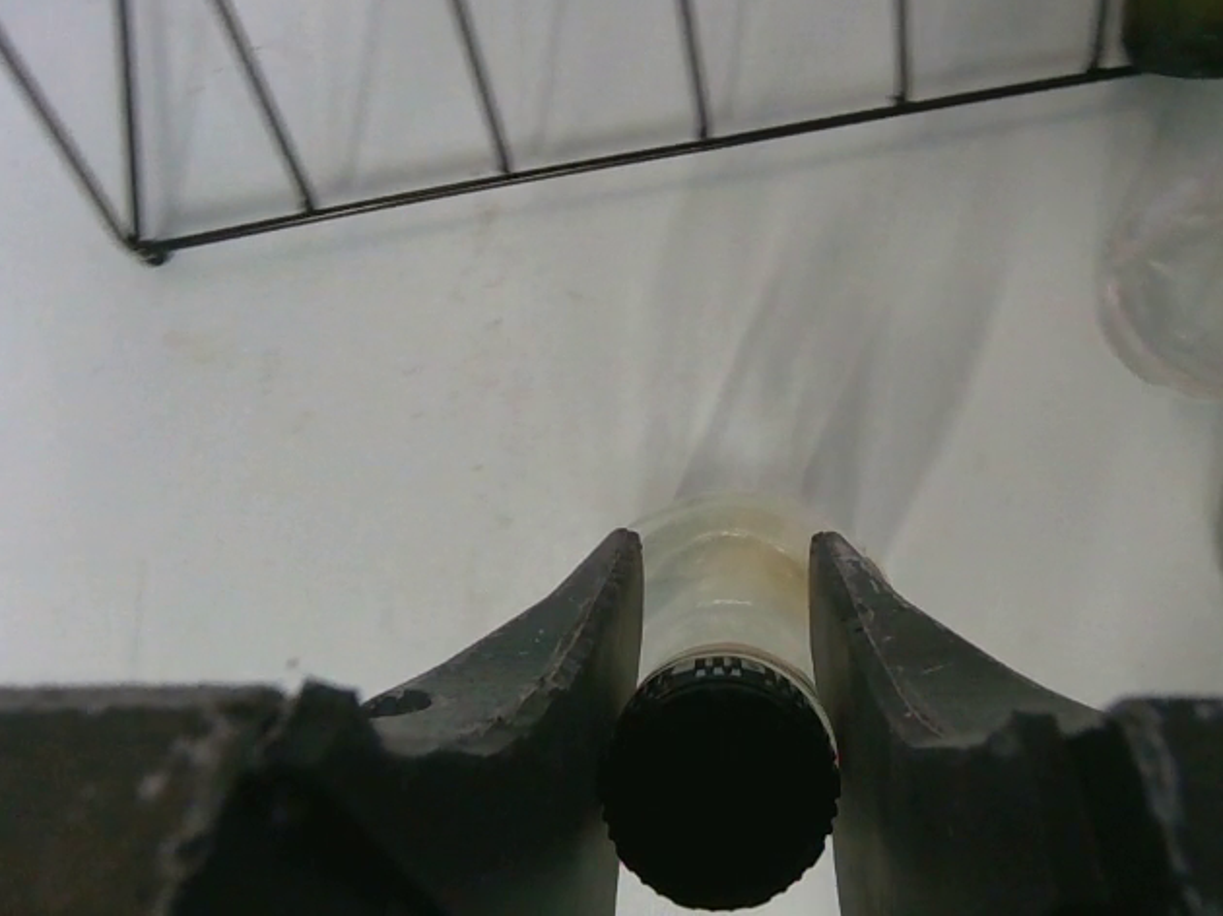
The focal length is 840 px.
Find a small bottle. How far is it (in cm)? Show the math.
Pixel: (719, 769)
Opposite edges: (629, 702), (818, 702)
Size in the image = 818 − 629 = 189 px
Real size ≈ 2.3 cm
Distance from the camera = focal length × real size / size in the image = 840 × 2.3 / 189 = 10.2 cm
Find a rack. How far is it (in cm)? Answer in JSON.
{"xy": [154, 247], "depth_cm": 36.7}
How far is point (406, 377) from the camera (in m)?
0.36
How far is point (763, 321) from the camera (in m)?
0.36
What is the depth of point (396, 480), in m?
0.36
